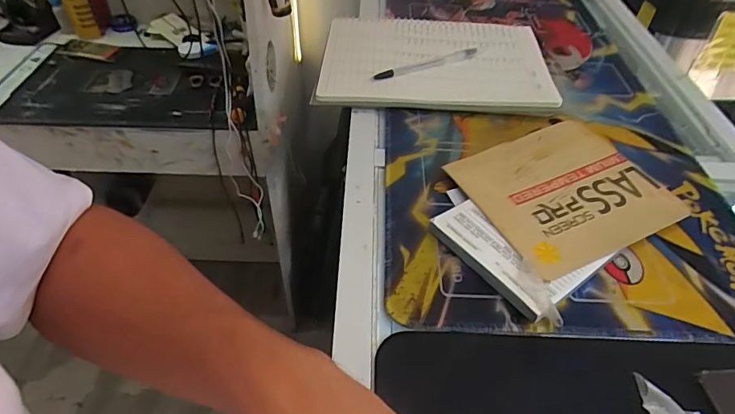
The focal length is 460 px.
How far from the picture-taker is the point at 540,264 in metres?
0.34

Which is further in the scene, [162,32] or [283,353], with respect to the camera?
[162,32]

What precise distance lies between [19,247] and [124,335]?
0.08m

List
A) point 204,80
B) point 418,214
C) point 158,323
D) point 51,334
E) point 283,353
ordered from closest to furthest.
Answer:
point 283,353 < point 158,323 < point 51,334 < point 418,214 < point 204,80

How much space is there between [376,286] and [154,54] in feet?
3.45

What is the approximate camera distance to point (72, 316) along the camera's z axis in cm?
27.5

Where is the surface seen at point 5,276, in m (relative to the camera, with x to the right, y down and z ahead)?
(-0.202, 0.039, 0.257)

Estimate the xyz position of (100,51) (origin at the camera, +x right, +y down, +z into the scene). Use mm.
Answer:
(-669, -390, 1154)

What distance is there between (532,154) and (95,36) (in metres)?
1.28

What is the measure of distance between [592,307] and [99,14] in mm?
1461

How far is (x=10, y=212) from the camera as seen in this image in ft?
0.84

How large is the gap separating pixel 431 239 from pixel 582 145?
19.1cm

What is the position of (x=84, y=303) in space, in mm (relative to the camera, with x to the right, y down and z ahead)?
(-166, 57, 270)

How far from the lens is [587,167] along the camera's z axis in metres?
0.41

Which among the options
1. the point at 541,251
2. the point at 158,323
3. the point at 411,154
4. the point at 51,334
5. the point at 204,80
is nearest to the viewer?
the point at 158,323

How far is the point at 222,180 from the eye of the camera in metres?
1.01

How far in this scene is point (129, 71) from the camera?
1105 millimetres

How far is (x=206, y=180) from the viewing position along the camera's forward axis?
101.4cm

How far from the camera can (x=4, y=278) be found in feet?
0.84

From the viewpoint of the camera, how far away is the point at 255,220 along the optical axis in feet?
3.55

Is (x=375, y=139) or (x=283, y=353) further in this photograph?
(x=375, y=139)

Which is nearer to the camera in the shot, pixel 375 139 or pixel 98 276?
pixel 98 276

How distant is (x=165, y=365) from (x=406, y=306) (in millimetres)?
155
